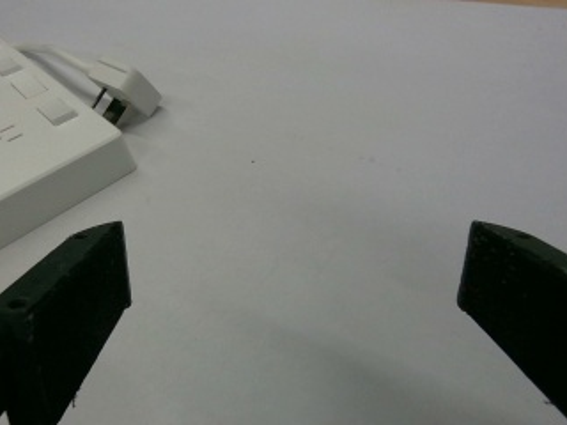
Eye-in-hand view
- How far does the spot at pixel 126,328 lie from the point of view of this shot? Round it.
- 6 inches.
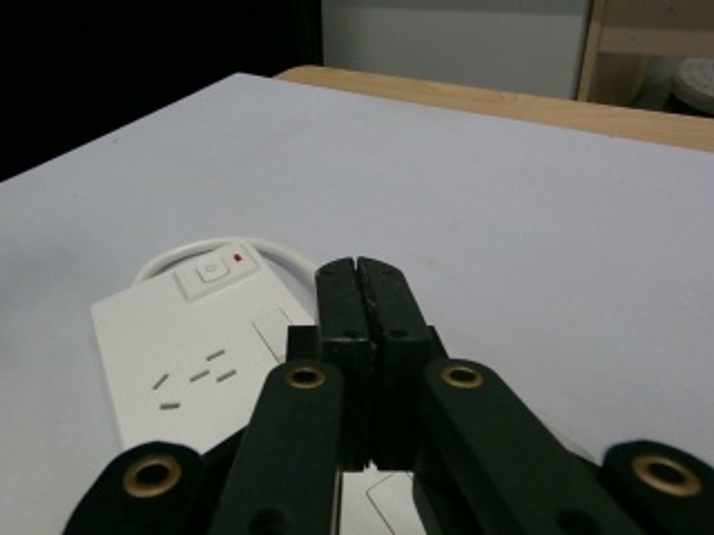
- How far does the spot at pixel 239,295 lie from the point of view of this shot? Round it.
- 8 inches.
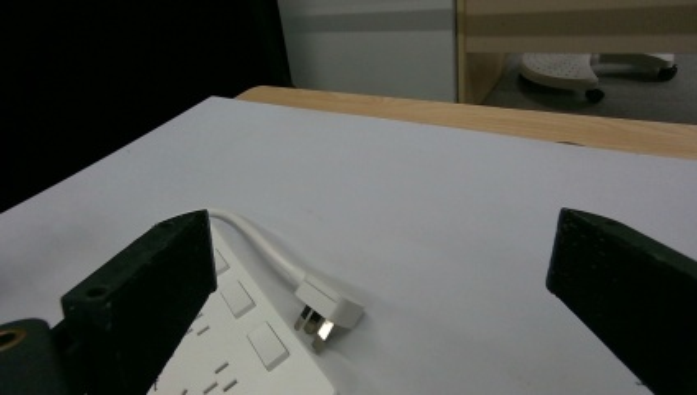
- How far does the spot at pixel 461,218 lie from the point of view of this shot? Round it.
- 11 inches.
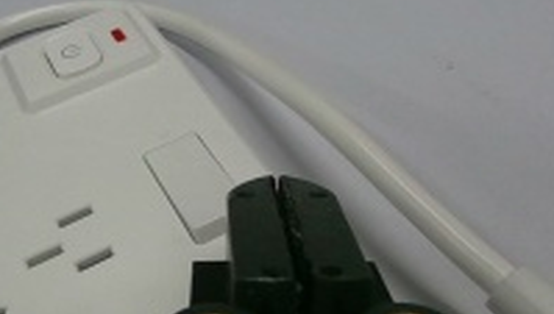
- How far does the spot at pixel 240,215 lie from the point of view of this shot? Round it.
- 4 inches.
